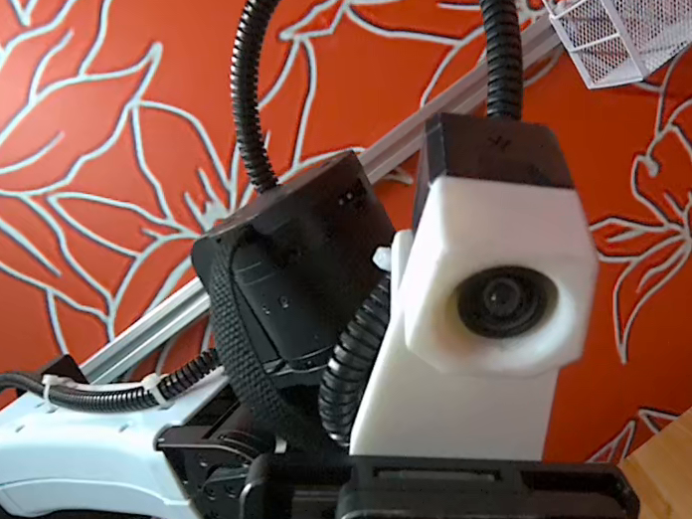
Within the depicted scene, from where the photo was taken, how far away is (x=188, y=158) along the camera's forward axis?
731 mm

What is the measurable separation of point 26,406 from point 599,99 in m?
0.598

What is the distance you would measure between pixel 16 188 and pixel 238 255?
569 mm

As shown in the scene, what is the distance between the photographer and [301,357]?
0.804 feet

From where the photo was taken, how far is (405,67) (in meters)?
0.712

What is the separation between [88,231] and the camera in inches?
29.29

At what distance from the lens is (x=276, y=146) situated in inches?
28.62

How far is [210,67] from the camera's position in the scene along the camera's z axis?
28.21 inches

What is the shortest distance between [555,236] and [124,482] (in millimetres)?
341

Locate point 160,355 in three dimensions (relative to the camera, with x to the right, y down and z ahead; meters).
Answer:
(-0.186, 0.096, 0.756)

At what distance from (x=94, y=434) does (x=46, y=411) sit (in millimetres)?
46

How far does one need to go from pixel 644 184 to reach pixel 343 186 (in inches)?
23.26

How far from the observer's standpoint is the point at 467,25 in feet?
2.309

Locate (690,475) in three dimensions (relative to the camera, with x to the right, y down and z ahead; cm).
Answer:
(35.2, 20.6, 61.9)

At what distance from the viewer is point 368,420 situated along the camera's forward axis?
0.580 feet

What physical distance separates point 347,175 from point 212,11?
51.0cm

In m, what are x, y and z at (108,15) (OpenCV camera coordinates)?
(-0.217, -0.218, 0.713)

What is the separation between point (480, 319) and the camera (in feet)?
0.448
